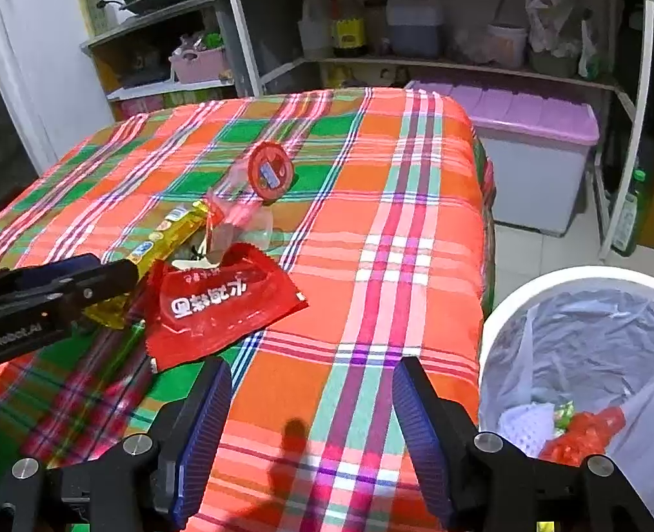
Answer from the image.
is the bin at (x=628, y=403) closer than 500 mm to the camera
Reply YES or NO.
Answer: YES.
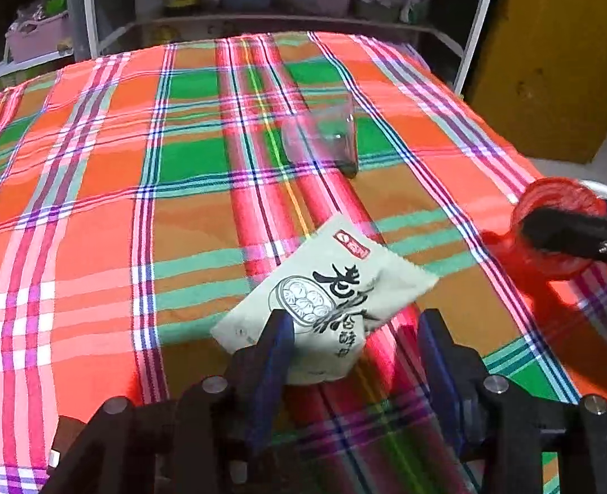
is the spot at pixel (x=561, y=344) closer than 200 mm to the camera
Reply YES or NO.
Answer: YES.
